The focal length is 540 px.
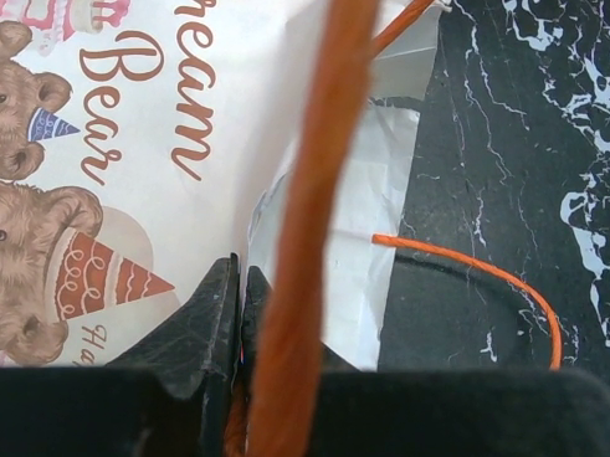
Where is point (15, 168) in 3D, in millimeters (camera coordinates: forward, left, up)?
(283, 162, 34)

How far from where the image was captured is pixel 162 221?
0.281m

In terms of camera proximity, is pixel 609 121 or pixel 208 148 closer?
pixel 208 148

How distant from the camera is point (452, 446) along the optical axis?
33mm

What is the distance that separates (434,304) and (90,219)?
0.196 m

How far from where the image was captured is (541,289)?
0.321 metres

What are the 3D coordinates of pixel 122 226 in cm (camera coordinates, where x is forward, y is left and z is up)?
(27.9, 9.8, 0.1)

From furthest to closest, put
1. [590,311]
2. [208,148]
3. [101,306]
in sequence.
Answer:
[590,311]
[208,148]
[101,306]

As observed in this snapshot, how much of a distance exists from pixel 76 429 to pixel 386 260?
0.947 feet

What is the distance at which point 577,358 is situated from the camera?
31.6 centimetres

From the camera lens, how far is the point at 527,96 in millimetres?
342

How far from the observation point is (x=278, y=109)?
306 mm

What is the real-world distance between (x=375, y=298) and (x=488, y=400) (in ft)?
0.906

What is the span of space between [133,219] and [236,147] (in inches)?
2.73

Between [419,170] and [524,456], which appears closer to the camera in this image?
[524,456]

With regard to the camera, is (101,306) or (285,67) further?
(285,67)

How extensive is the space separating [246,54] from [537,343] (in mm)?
233

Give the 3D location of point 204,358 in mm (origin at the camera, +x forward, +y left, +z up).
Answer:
(82, 16, -20)

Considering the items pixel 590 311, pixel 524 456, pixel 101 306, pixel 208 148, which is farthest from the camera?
pixel 590 311

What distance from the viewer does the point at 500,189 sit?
32.9cm

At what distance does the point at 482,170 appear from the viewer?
33.0cm

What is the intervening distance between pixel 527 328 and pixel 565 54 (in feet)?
0.569

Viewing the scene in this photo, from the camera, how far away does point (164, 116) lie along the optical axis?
29.6 centimetres
